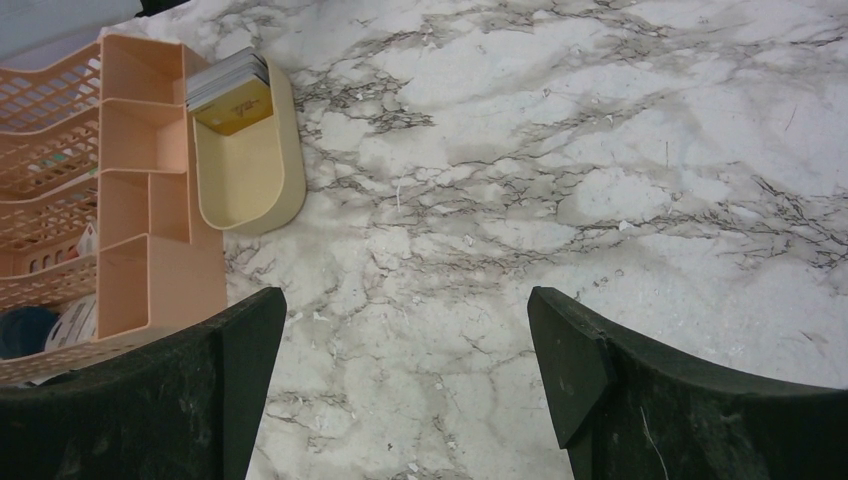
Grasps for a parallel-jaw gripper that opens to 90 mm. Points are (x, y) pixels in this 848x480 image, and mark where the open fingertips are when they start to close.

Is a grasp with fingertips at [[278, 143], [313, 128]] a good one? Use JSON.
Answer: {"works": true}

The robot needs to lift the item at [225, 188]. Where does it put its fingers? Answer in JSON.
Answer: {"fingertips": [[270, 128], [313, 105]]}

